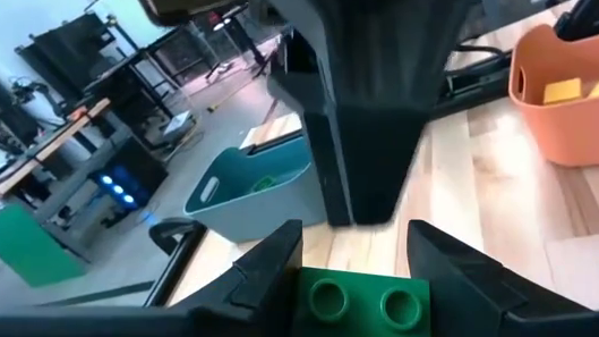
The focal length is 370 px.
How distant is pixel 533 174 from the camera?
0.32 meters

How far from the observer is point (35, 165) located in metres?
2.95

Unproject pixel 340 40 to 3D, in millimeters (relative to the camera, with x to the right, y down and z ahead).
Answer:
(11, -35, 100)

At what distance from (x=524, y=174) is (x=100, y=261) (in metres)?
3.18

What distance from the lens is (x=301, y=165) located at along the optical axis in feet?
1.81

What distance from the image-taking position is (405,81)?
104 mm

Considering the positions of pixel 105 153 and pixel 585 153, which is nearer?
pixel 585 153

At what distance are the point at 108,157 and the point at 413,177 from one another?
3.37m

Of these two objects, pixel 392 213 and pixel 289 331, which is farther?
pixel 392 213

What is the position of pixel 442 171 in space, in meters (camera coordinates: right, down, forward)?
(0.157, 0.004, 0.393)

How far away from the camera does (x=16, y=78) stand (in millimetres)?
3594

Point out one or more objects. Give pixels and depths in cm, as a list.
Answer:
- green brick [364,312]: 8.2 cm

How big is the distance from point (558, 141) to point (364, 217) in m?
0.26

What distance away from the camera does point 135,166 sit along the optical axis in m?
3.35

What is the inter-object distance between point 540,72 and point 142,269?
8.178 feet

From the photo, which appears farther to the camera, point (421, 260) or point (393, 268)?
point (393, 268)

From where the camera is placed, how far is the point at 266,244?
0.281 feet

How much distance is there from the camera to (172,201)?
296.2 centimetres
